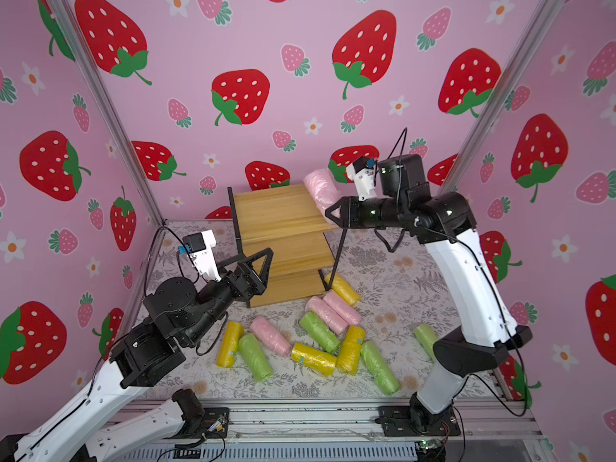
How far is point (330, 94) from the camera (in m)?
0.880
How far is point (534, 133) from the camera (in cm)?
75.7
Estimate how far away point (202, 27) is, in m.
0.744
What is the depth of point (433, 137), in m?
0.991
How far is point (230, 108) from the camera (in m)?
0.909
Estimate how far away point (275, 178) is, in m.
1.119
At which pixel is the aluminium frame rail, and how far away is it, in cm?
(260, 430), 74.6 cm
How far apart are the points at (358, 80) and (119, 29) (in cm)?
66.6
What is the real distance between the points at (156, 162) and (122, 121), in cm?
16.7
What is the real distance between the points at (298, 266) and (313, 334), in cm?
21.7
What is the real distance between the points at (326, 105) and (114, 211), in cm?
77.6
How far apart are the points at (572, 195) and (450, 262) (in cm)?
47.7
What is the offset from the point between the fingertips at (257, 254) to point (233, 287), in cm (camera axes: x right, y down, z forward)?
-3.5, 5.6, -8.3
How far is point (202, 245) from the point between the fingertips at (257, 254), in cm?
12.2
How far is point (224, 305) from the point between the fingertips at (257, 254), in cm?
12.8
